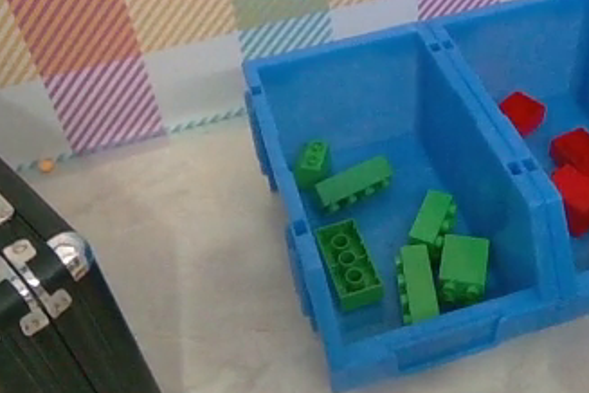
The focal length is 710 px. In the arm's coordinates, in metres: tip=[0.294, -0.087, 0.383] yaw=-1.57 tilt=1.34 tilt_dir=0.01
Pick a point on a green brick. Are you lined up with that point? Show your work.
Green brick: pixel (352, 273)
Where the gripper would land, going straight down: below the image
Offset right in the image ~ -0.007 m
Offset up in the image ~ 0.268 m
Image right, in the arm's axes = (cos(yaw), sin(yaw)) = (cos(-1.57), sin(-1.57)) = (0.001, -1.000)
Image up, in the arm's axes = (-sin(yaw), cos(yaw)) = (1.000, 0.001)
Move = offset right * image right + offset up * image up = -0.007 * (0.001, -1.000) + 0.268 * (1.000, 0.001) = (0.268, 0.007) m
Goal = tip + move = (0.294, -0.087) + (0.268, 0.007) = (0.562, -0.080) m
Distance to move = sqrt(0.268**2 + 0.007**2) = 0.268 m
Lined up (within 0.02 m)? 0.268 >= 0.02, so no
